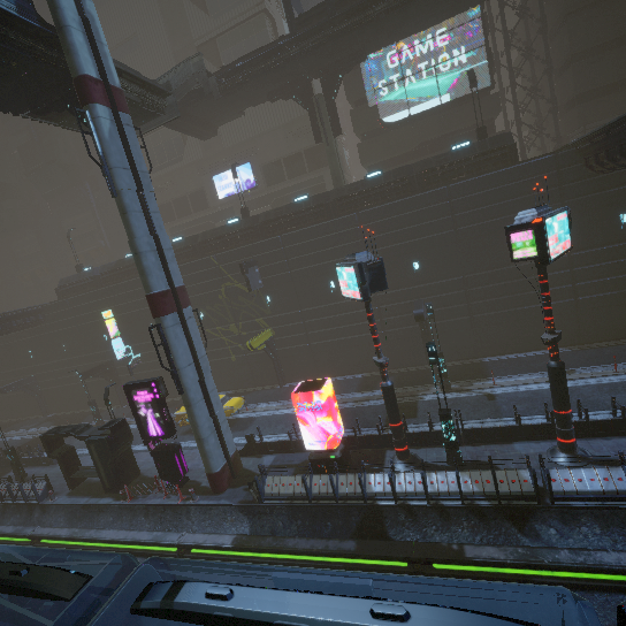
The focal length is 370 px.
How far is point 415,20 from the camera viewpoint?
25.8 metres

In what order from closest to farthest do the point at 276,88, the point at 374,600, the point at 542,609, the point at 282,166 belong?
the point at 374,600
the point at 542,609
the point at 276,88
the point at 282,166

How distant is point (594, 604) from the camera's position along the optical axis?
10379 millimetres

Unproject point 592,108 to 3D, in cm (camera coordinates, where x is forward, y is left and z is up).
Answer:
(3022, -2157, 1583)

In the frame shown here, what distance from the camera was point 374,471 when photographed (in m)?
16.6

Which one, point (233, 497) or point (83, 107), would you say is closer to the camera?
point (83, 107)

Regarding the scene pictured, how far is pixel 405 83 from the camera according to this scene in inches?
1296

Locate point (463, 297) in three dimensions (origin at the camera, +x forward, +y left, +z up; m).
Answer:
(25.72, -10.16, 1.03)

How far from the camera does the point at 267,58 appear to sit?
2628 centimetres

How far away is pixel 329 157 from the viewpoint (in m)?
28.8

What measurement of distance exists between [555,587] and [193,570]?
12.9 m

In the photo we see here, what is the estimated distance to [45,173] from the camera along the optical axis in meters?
47.3

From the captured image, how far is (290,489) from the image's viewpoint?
16051 mm

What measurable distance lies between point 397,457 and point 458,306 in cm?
1312

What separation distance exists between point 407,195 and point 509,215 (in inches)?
251

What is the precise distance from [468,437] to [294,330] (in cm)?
1601

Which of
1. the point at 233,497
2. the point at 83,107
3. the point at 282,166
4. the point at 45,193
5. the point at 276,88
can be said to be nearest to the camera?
the point at 83,107

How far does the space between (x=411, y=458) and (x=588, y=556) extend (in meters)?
6.63

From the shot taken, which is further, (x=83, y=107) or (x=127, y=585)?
(x=83, y=107)

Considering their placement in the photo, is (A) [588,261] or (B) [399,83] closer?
(A) [588,261]

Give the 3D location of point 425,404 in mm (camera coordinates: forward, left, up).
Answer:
(21645, -6459, -5343)

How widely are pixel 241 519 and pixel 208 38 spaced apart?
157 ft

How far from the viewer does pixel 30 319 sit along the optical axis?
117 ft
